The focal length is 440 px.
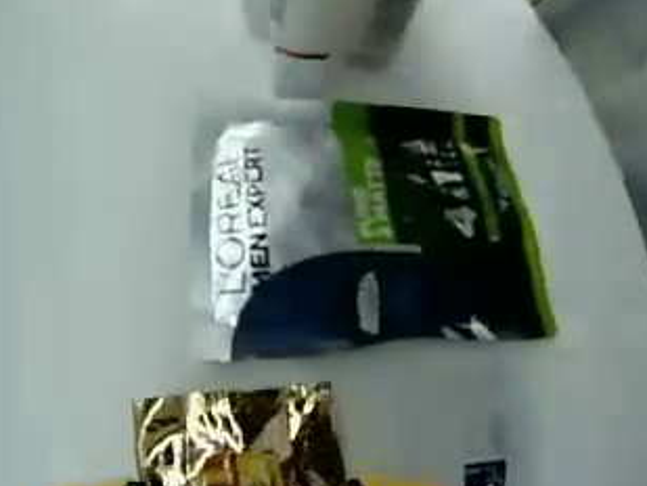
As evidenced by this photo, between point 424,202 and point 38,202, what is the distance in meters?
0.165

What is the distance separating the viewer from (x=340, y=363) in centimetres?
15.8

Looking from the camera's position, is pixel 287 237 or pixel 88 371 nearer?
pixel 88 371

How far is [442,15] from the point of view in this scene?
26.8 cm

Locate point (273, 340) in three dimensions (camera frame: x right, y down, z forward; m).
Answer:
(-0.017, 0.034, 0.153)

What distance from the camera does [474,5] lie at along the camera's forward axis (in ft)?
0.938

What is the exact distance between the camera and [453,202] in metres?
0.194

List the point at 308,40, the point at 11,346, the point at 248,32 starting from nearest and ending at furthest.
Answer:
1. the point at 11,346
2. the point at 308,40
3. the point at 248,32

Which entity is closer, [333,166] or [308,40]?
[308,40]

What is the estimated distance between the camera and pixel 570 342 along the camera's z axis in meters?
0.186

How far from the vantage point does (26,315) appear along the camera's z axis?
139mm

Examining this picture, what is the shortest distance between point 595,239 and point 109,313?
0.801 feet

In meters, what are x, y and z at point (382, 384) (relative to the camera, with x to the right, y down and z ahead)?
(0.023, 0.051, 0.158)

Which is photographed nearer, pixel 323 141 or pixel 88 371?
pixel 88 371

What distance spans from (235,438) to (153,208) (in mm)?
97

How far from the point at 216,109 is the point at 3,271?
0.387 feet

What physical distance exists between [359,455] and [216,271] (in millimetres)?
86

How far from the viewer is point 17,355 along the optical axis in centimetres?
13.2

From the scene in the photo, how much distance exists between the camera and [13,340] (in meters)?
0.134

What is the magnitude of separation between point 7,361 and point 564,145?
30.7cm

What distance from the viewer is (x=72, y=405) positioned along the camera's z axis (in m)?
0.130

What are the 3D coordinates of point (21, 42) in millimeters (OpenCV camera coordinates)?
(-166, -125, 196)

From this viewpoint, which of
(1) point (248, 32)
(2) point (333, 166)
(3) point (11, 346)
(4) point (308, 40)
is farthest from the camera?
(1) point (248, 32)
